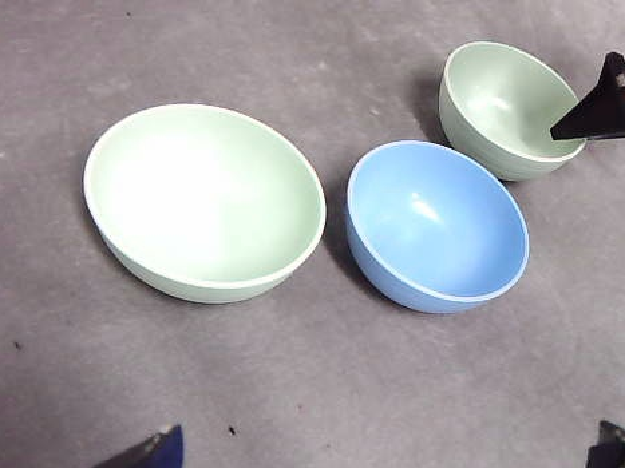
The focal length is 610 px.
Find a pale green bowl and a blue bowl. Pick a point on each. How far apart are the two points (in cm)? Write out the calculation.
Pale green bowl: pixel (202, 199), depth ≈ 41.4 cm
Blue bowl: pixel (438, 237), depth ≈ 46.9 cm
Gap in the image plane ≈ 16.5 cm
Depth gap = 46.9 - 41.4 = 5.5 cm
Straight-line distance = √(gap in the image plane² + depth gap²) = √(16.5² + 5.5²) = 17.4 cm
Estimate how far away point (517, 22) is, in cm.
69.1
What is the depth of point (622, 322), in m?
0.514
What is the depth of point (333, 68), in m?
0.543
